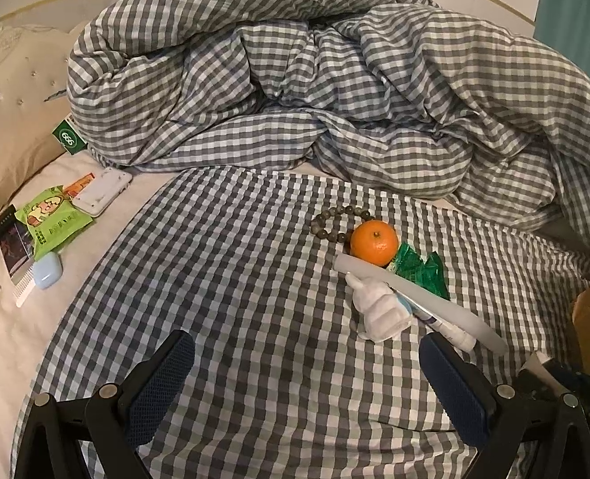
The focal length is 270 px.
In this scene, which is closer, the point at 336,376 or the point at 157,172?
the point at 336,376

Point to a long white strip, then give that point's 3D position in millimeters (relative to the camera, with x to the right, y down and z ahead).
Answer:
(427, 302), at (134, 62, 250)

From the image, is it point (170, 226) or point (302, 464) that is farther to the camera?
point (170, 226)

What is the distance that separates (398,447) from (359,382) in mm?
71

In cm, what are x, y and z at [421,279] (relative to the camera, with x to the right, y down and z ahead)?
(13.5, 4.1, 27.1)

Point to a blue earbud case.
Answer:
[47, 275]

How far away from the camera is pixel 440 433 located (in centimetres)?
17.2

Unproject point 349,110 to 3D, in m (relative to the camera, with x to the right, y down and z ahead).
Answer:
(0.079, -0.195, 0.376)

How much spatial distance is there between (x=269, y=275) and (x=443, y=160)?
30.9 centimetres

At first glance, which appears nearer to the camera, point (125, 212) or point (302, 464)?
point (302, 464)

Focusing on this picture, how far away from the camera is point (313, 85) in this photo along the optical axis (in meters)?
0.37

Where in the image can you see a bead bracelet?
(334, 222)

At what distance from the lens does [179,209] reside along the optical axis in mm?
348

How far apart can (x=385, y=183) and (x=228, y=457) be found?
0.39 meters

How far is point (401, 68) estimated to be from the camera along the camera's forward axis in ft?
0.96

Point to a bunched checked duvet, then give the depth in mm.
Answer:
[361,106], 365 mm

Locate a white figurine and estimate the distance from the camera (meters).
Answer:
(376, 311), 0.228 meters

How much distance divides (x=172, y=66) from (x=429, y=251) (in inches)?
17.73

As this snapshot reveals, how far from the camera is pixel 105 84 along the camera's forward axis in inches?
9.55

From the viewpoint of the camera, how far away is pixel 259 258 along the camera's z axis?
1.011ft

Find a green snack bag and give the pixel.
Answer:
(51, 222)

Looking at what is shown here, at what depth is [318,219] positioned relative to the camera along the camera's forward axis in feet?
1.16

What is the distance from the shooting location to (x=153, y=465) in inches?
5.48
